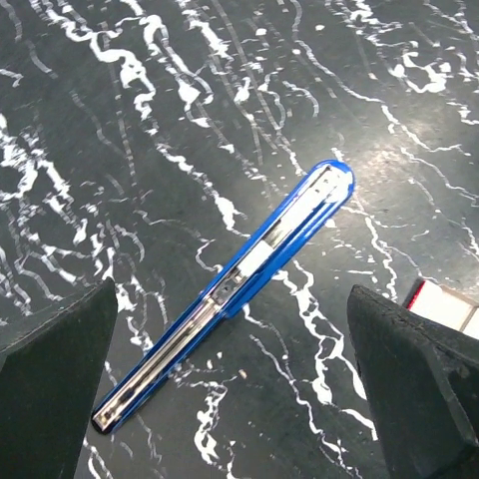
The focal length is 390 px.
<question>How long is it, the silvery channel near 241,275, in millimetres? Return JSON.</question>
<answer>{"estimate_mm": 286}</answer>
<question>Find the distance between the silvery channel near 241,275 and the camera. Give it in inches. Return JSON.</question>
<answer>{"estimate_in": 11.6}</answer>
